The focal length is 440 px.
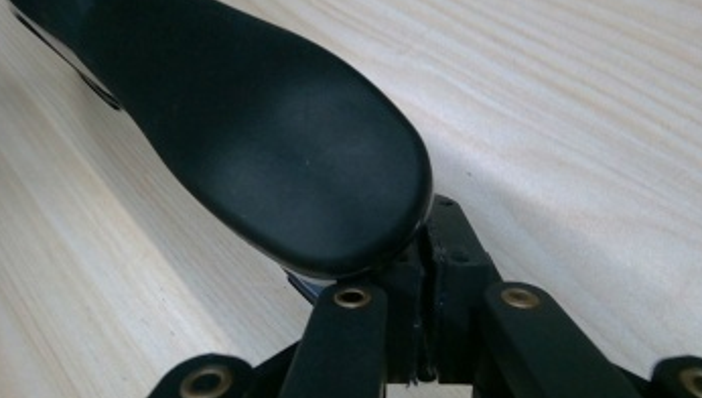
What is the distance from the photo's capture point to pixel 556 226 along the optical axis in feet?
0.493

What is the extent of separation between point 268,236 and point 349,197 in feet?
0.055

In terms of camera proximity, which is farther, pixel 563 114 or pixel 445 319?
pixel 563 114

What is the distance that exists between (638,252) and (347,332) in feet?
0.400

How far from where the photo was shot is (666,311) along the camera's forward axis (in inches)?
5.21

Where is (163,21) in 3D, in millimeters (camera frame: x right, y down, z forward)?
(-51, -48, 122)

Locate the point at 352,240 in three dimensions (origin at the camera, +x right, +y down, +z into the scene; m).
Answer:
(0.000, 0.008, 0.080)

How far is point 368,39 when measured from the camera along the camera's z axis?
200 millimetres

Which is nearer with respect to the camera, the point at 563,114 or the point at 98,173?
the point at 563,114

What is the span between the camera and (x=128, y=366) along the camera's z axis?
170mm

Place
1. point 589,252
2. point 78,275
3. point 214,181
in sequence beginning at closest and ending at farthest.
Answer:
1. point 214,181
2. point 589,252
3. point 78,275

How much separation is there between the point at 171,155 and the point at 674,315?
150mm

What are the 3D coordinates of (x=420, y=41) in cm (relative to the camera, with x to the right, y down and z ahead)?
(3.1, -6.9, 19.3)

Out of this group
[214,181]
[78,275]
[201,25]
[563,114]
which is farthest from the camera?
[78,275]

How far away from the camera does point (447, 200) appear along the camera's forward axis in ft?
0.370

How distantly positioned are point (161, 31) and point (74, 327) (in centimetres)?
13.1

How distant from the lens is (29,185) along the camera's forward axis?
0.217m

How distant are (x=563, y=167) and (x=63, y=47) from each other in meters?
0.178

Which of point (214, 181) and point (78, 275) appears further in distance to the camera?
point (78, 275)

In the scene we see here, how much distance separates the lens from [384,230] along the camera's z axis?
0.080m

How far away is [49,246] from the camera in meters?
0.200

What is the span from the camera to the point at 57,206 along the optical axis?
208mm

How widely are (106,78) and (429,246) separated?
96mm
